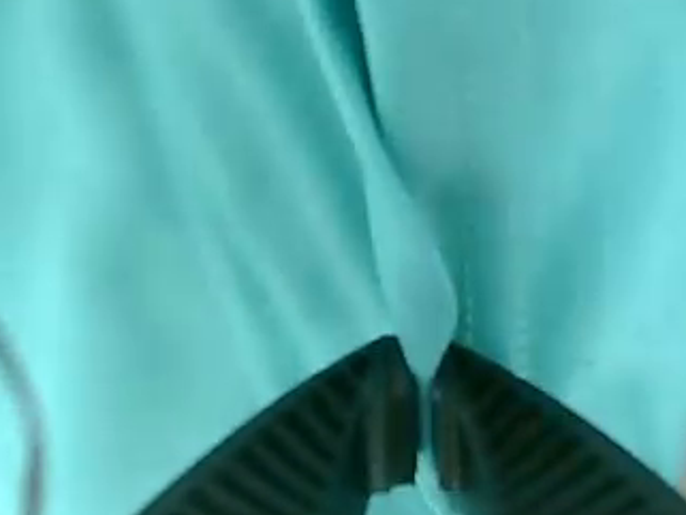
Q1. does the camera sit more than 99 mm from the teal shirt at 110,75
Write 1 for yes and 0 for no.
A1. 1

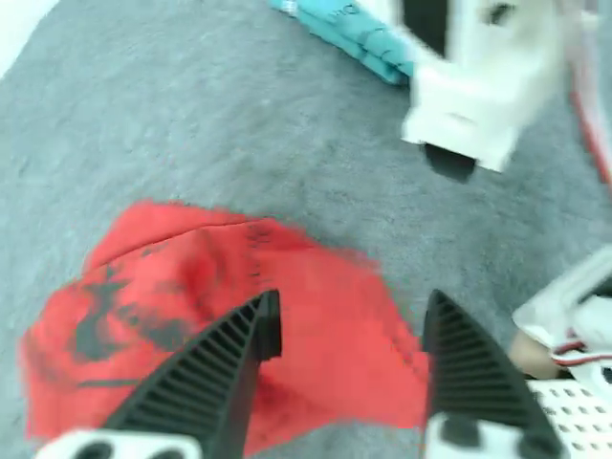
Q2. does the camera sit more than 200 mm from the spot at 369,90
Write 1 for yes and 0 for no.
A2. 1

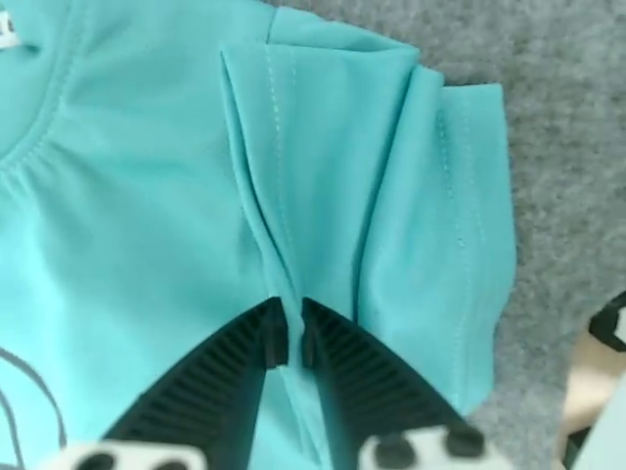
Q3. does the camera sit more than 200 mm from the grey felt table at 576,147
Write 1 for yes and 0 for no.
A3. 0

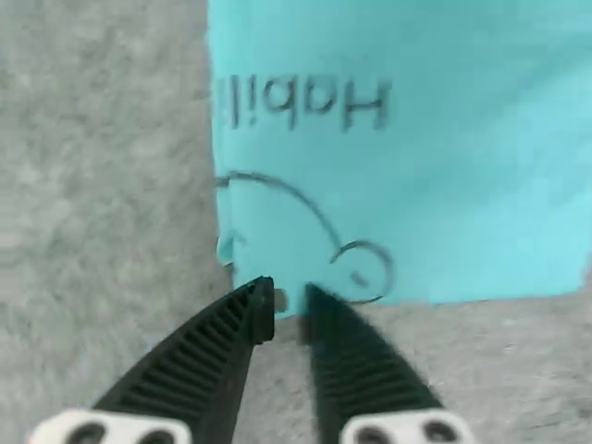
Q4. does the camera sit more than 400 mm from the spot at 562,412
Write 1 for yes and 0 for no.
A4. 0

